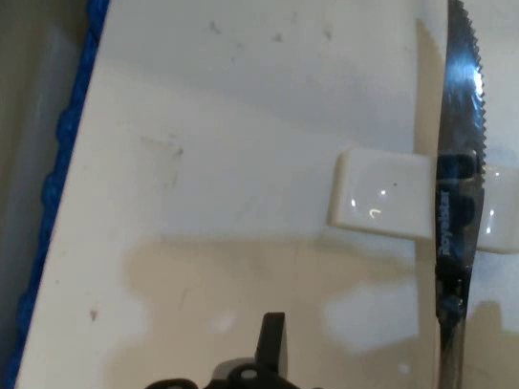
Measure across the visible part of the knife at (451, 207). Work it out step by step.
Physical size ~ 1.7 cm
Edge pixels: (434, 207), (481, 209)
Size in the image = sqrt((481 - 434)**2 + (209 - 207)**2) = 47 px
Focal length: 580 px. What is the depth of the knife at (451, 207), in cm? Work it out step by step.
Depth = focal length * physical size / size in the image = 580 * 1.7 / 47 = 21.0 cm
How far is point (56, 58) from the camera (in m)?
0.469
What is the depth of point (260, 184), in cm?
24.0
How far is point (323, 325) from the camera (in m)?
0.238
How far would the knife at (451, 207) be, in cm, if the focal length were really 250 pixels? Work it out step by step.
Depth = focal length * physical size / size in the image = 250 * 1.7 / 47 = 9.0 cm
